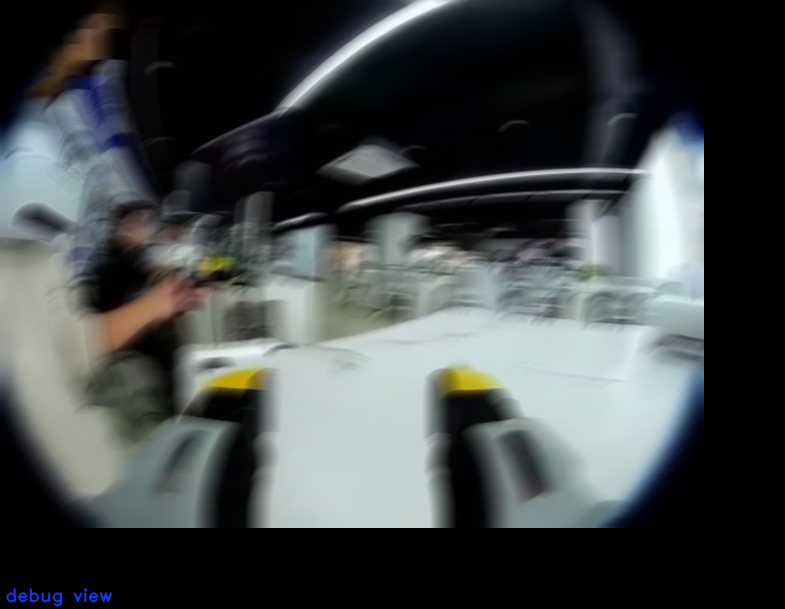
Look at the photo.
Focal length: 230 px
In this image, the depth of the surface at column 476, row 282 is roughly 1.251 m.
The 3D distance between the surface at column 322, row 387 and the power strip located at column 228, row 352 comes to 0.243 m.
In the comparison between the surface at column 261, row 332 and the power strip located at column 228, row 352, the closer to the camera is the power strip located at column 228, row 352.
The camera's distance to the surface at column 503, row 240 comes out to 4.355 m.
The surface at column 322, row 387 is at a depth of 0.371 m.
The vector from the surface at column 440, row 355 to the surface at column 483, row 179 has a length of 3.956 m.
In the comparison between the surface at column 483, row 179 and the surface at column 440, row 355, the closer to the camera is the surface at column 440, row 355.
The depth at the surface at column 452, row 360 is 0.487 m.
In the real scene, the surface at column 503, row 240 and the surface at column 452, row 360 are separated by 5.052 m, point to point.
